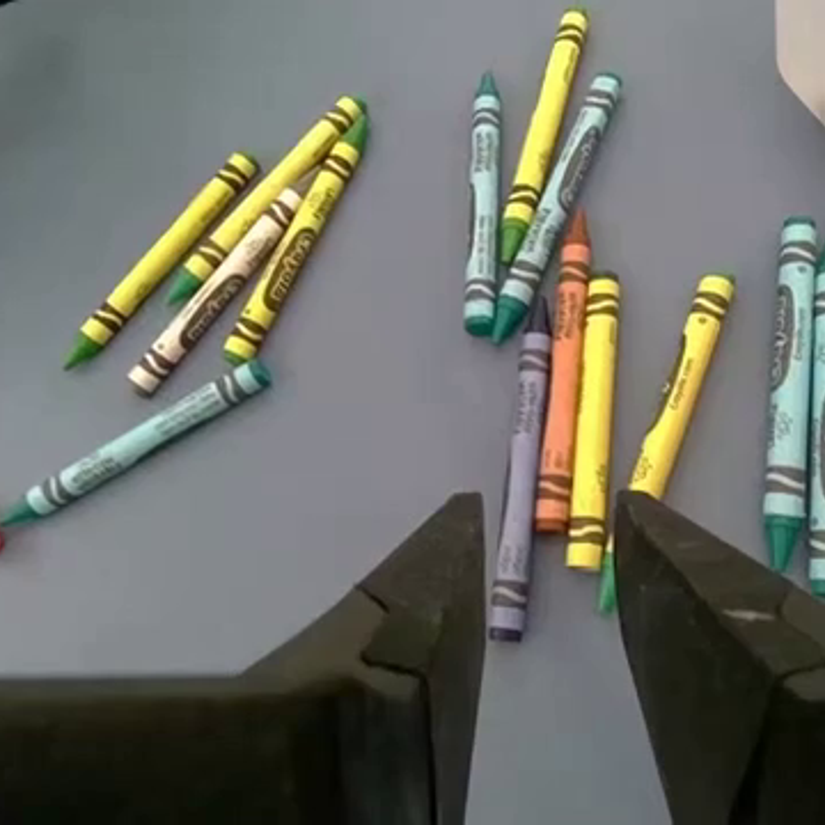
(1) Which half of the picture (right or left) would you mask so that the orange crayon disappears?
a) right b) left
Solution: a)
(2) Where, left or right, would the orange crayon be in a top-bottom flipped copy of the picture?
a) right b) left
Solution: a)
